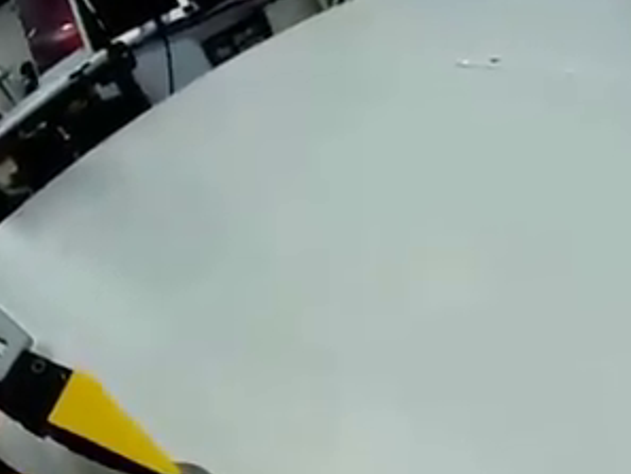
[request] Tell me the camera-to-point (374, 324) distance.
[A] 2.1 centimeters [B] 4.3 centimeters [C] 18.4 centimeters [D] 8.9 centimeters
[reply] C
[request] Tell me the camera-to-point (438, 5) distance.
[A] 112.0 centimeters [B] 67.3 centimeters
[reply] B
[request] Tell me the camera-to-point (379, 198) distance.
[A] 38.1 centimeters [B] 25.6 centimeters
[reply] B
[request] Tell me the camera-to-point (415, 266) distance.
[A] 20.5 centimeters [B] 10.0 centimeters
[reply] A
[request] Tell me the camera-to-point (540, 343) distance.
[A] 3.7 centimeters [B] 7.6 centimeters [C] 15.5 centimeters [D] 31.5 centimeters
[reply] C
